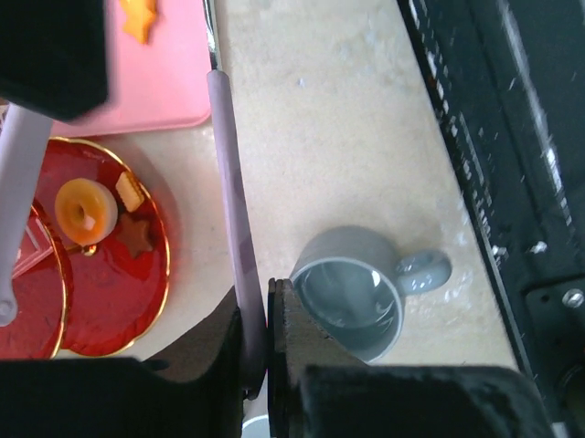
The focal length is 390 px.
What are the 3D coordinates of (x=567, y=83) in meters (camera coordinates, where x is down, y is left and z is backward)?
(-0.104, -0.211, -0.304)

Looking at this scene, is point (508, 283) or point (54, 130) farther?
point (54, 130)

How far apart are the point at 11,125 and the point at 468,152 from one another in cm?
31.9

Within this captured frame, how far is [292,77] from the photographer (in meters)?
0.36

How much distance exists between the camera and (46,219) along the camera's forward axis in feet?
0.92

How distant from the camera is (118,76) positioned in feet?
1.28

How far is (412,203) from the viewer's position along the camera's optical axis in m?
0.35

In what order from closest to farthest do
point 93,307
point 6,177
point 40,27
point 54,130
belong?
point 40,27, point 6,177, point 54,130, point 93,307

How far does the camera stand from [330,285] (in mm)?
374

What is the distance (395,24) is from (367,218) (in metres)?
0.17

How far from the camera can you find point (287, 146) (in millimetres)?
368

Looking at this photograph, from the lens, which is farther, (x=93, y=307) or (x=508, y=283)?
(x=93, y=307)

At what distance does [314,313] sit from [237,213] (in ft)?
0.90

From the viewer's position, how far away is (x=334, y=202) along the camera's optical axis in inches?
14.45

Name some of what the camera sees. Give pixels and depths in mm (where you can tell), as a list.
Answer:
- lilac handle (226, 182)
- tray (167, 82): 381 mm

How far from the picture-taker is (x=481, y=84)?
32.0 centimetres

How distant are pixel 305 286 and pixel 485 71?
0.24 metres

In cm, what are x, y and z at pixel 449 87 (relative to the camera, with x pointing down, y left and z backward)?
(-10.9, -13.0, -32.7)
